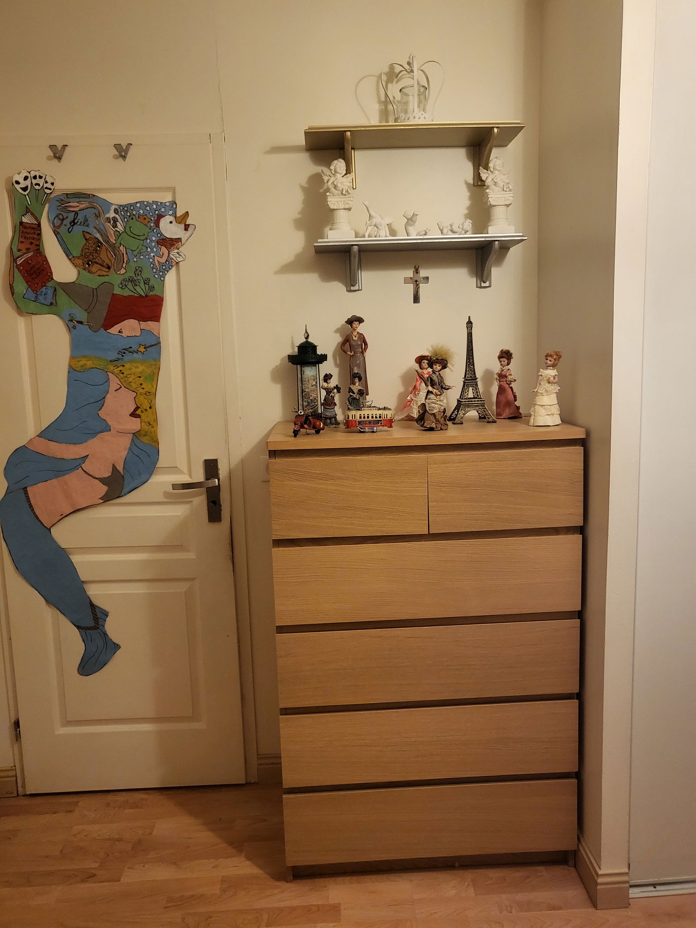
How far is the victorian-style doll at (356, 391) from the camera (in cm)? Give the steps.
Edges: (356, 372), (356, 410)
True size: about 10.9 cm
Apparent size = 410 - 372 = 38 px
Focal length: about 700 px
Distance = focal length * true size / apparent size = 700 * 10.9 / 38 = 200.8 cm
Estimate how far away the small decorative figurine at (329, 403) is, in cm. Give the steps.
Edges: (330, 373), (331, 426)
True size: about 15.4 cm
Apparent size = sqrt((331 - 330)^2 + (426 - 373)^2) = 53 px
Distance = focal length * true size / apparent size = 700 * 15.4 / 53 = 203.4 cm
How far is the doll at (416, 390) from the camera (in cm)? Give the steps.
Edges: (427, 354), (407, 416)
True size: about 20.2 cm
Apparent size = sqrt((427 - 407)^2 + (416 - 354)^2) = 65 px
Distance = focal length * true size / apparent size = 700 * 20.2 / 65 = 217.5 cm
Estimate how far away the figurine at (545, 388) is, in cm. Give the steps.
Edges: (547, 351), (547, 426)
True size: about 20.4 cm
Apparent size = 426 - 351 = 75 px
Distance = focal length * true size / apparent size = 700 * 20.4 / 75 = 190.4 cm
